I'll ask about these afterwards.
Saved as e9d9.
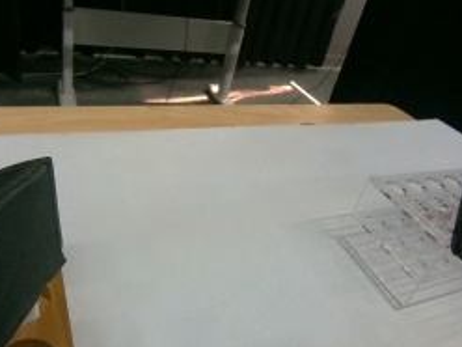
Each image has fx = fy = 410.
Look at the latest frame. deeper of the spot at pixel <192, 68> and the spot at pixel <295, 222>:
the spot at pixel <192, 68>
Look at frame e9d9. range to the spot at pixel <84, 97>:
1.77 m
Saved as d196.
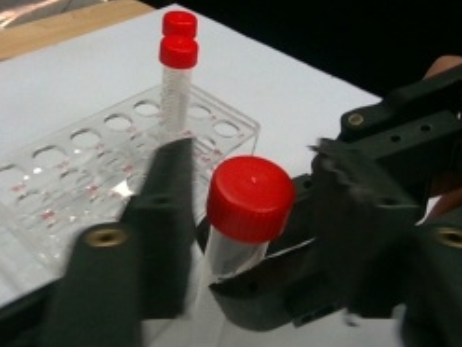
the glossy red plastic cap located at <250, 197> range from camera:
0.10 m
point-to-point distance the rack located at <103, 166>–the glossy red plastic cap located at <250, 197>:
0.14 m
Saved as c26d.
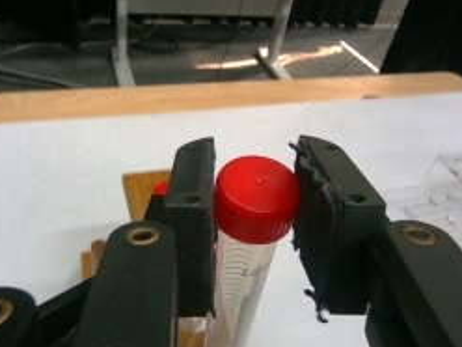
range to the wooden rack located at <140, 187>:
0.26 m
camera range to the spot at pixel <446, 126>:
0.56 m
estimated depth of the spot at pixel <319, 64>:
2.14 m
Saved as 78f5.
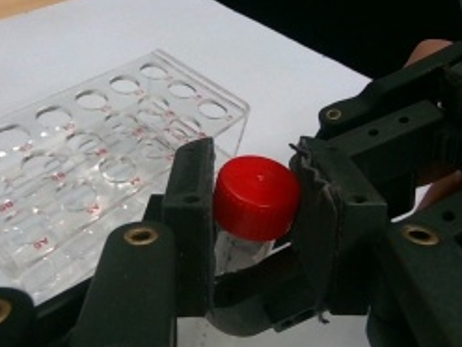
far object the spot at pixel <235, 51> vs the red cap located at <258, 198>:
the spot at pixel <235, 51>
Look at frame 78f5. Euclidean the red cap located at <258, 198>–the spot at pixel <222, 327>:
0.04 m
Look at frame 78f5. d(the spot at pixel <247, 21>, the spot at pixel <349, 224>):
0.45 m
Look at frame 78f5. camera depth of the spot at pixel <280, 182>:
0.09 m
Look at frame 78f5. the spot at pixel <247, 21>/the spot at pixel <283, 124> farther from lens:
the spot at pixel <247, 21>
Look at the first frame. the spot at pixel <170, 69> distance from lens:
2.25 m
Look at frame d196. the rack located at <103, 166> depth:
0.22 m
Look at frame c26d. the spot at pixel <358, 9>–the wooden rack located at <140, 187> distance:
2.68 m
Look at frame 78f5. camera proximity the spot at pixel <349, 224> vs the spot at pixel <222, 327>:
the spot at pixel <349, 224>
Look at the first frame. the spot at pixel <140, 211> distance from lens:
0.34 m
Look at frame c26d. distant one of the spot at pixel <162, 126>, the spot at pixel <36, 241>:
the spot at pixel <162, 126>
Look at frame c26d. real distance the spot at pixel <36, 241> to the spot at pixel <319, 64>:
2.04 m
